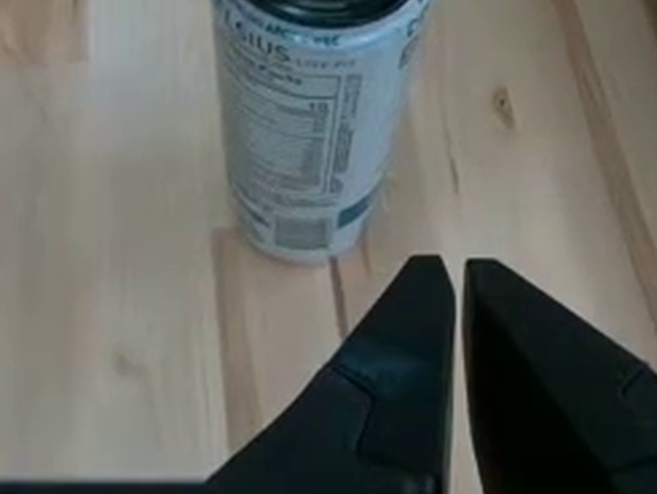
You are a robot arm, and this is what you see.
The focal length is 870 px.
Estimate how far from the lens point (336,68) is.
Roughly 20.9 cm from the viewpoint.
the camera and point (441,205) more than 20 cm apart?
Yes.
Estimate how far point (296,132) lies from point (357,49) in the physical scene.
It's about 4.2 cm.
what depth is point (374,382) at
7.3 cm or so.
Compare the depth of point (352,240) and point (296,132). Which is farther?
The more distant is point (352,240).
